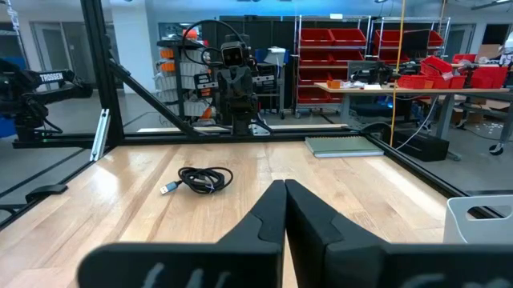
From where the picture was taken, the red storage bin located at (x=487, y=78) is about 2400 millimetres away.
